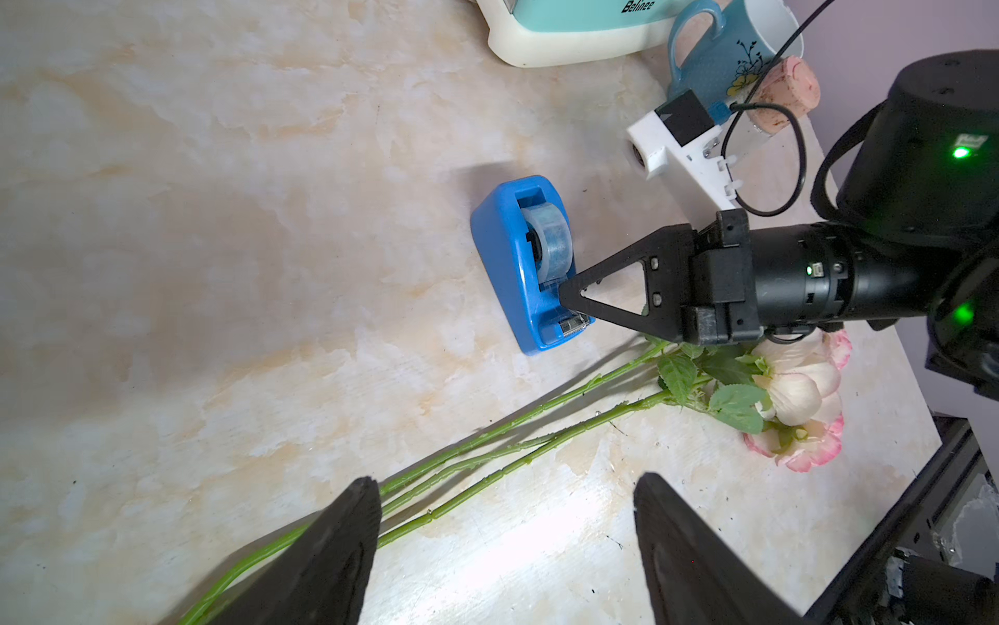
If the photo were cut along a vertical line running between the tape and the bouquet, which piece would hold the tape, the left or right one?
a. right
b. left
b
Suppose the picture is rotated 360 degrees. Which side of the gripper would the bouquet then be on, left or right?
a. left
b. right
b
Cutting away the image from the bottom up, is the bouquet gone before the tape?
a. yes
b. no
a
